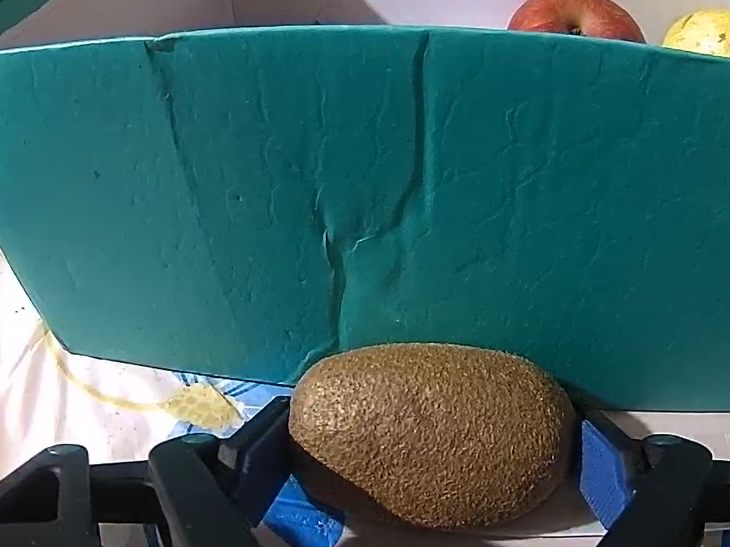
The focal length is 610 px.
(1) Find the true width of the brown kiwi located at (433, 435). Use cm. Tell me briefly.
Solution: Best guess: 4.2 centimeters.
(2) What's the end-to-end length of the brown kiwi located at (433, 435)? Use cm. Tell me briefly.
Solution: Estimated 6.3 centimeters.
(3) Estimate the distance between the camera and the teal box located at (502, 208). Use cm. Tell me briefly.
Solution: 11.5 centimeters.
